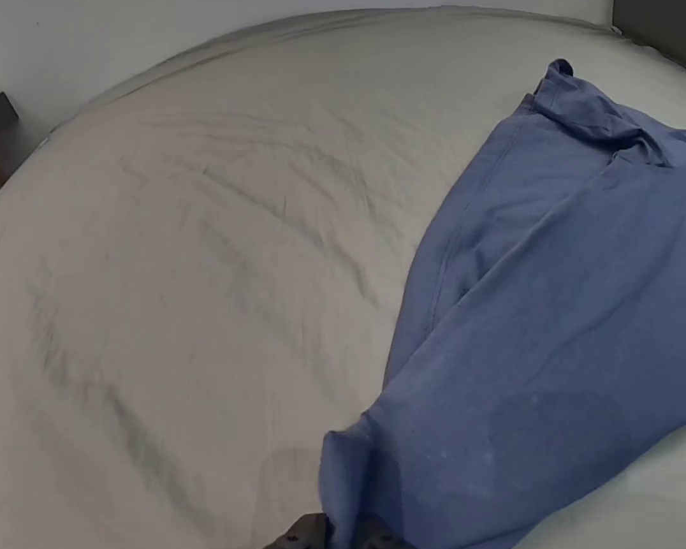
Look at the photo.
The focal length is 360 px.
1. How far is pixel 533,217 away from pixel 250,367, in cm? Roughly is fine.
18
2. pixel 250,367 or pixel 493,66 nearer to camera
pixel 250,367
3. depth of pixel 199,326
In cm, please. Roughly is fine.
19
